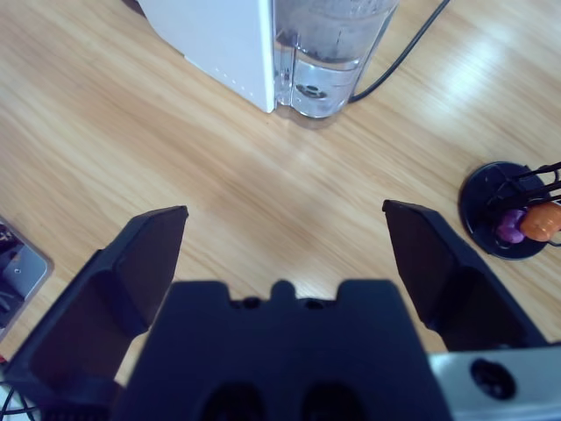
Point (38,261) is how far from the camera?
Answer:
Seen from the camera, point (38,261) lies at a depth of 0.261 m.
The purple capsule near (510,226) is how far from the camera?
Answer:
Seen from the camera, the purple capsule near (510,226) lies at a depth of 0.249 m.
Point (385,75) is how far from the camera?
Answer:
Seen from the camera, point (385,75) lies at a depth of 0.308 m.
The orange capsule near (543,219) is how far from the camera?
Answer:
Seen from the camera, the orange capsule near (543,219) lies at a depth of 0.218 m.
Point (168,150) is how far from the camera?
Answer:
Seen from the camera, point (168,150) lies at a depth of 0.292 m.
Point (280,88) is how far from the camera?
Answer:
Seen from the camera, point (280,88) lies at a depth of 0.259 m.
